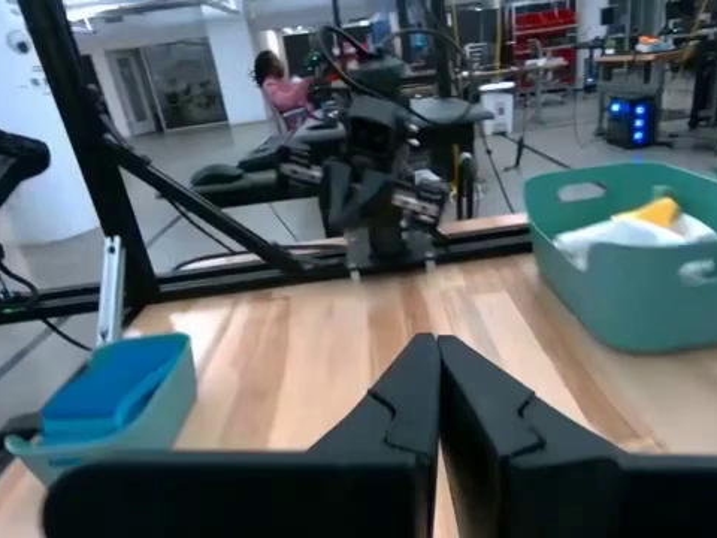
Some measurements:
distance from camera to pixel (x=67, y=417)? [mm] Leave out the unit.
378
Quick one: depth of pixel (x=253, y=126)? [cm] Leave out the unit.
511.8
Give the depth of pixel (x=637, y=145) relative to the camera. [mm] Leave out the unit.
4410
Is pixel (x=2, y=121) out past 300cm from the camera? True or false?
true
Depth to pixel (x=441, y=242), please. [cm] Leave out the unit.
72.0
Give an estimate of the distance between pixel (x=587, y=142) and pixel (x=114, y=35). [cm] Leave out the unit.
470.6
